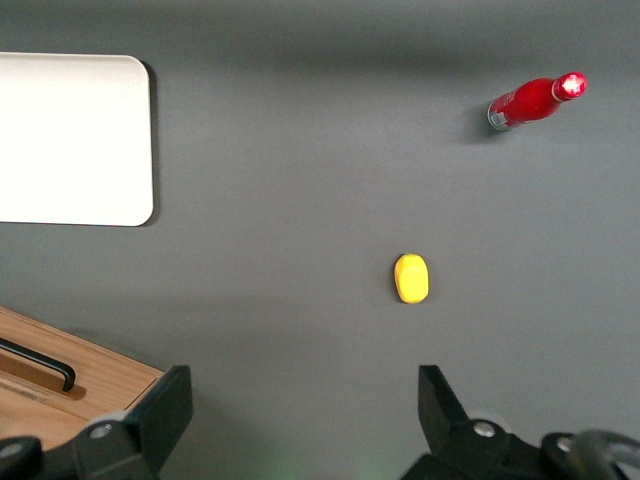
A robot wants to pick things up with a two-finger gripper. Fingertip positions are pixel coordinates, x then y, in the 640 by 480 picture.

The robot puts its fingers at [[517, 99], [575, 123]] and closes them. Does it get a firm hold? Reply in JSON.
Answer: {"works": false, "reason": "slips"}

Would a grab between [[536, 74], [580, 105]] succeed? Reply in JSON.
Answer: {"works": true}

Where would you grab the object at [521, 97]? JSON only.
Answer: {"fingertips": [[545, 72], [558, 115]]}

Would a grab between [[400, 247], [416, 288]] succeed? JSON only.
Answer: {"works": false, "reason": "finger_hits_object"}

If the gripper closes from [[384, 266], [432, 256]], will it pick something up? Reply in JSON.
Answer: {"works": true}

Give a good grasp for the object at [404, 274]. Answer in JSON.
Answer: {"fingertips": [[388, 277], [430, 275]]}

